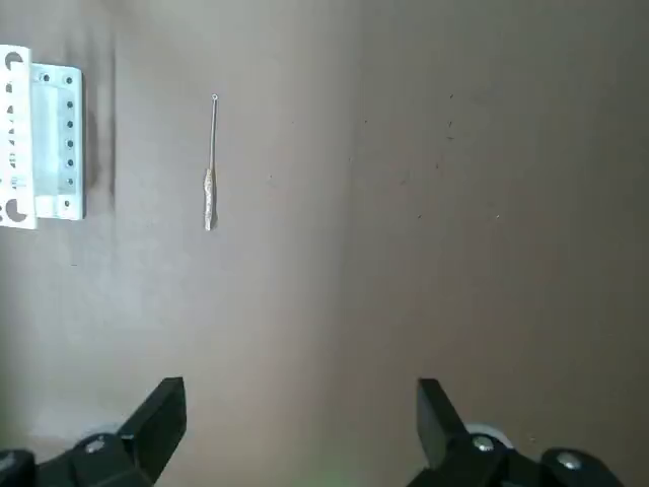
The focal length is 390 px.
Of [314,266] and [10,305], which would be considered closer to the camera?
[314,266]

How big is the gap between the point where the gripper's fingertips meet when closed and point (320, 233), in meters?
0.433

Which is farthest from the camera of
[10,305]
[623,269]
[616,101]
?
[10,305]

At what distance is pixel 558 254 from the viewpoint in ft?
1.865

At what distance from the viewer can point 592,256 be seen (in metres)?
0.566

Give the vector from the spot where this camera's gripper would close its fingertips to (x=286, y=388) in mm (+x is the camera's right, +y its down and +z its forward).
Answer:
(-55, 175, 475)

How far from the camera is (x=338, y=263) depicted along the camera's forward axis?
23.20 inches

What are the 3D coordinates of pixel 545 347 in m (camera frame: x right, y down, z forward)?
(0.334, 0.156, 0.594)

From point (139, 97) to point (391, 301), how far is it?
47.5 cm

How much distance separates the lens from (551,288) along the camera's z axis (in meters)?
0.578

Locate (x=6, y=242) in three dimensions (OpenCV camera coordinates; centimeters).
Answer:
(-50.1, -0.3, 61.1)

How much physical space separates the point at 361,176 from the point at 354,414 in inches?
14.90

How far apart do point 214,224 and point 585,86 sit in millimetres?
553

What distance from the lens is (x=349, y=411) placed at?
24.84 inches

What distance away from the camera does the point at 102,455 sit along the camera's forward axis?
92mm

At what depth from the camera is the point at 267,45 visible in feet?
1.769

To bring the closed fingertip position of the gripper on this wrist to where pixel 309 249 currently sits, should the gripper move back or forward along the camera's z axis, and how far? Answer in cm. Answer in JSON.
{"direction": "forward", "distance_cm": 43.2}

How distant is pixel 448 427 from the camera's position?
107mm

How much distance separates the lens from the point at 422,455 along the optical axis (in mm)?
638

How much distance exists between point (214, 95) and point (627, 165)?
1.922ft

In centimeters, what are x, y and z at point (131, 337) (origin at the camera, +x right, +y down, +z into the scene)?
(-31.4, 14.9, 62.9)

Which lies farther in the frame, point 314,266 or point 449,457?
point 314,266

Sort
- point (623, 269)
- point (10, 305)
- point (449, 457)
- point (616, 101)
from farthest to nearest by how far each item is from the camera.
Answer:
point (10, 305)
point (623, 269)
point (616, 101)
point (449, 457)

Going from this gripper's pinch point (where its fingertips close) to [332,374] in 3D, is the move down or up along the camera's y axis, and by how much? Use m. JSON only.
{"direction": "down", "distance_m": 0.151}

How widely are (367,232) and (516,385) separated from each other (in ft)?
1.099

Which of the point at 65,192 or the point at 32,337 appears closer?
the point at 65,192

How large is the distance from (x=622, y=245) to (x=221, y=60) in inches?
24.73
